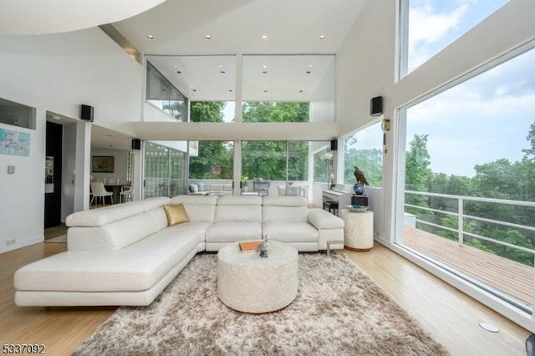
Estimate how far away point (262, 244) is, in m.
2.307
